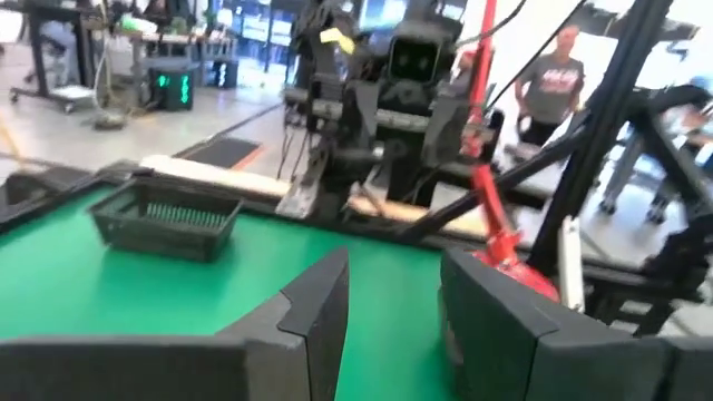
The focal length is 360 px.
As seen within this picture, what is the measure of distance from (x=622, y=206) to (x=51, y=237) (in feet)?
16.660

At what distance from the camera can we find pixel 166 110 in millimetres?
4339

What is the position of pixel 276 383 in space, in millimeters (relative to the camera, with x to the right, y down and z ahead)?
(-11, 24, 48)

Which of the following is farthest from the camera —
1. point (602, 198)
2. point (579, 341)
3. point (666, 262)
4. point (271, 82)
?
point (271, 82)

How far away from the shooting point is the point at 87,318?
33.5 cm

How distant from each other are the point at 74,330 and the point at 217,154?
3249 millimetres

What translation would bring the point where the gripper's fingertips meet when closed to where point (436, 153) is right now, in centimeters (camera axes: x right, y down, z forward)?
(5.9, -6.5, 21.3)

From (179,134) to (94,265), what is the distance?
3.697 meters

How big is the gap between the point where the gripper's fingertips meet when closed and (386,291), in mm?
370

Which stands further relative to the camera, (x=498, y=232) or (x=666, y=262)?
(x=666, y=262)

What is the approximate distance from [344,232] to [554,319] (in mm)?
528

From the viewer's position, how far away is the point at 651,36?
0.456 metres

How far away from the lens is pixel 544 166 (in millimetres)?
534

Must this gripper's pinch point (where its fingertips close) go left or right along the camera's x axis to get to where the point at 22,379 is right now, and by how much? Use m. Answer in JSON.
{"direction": "left", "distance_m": 0.043}

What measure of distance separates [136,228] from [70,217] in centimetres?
13.5

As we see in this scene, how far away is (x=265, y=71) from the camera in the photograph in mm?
5384

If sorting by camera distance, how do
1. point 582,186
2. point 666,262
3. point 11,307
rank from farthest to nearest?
1. point 666,262
2. point 582,186
3. point 11,307

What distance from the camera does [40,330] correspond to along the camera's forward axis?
0.314 meters

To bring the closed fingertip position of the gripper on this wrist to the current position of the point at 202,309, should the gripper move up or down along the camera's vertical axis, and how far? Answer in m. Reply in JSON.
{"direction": "down", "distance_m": 0.091}

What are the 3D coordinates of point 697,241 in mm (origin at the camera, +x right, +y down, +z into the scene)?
(537, 59, 566)

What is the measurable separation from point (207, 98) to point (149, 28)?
4.005ft

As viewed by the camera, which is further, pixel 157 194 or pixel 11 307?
pixel 157 194

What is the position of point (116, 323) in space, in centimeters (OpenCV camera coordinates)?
(-22.9, 11.3, 33.6)

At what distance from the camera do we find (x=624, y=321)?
612mm

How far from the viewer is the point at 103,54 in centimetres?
379.8

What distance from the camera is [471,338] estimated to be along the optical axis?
82mm

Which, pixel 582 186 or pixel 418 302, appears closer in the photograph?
pixel 418 302
